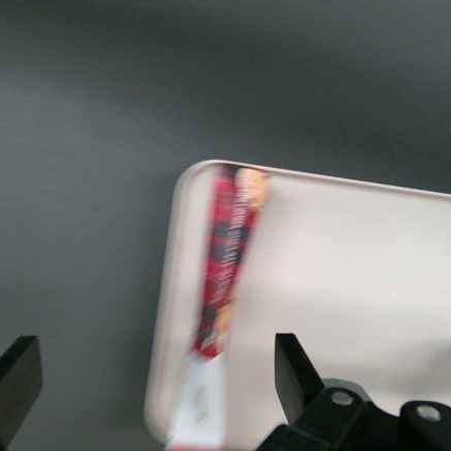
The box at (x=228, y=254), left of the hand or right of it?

right

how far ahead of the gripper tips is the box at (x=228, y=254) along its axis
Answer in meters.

0.164 meters

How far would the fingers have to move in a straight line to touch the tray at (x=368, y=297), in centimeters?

29.0 centimeters

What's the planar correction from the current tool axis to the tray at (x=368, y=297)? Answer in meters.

right by 0.189 meters, then down by 0.069 meters

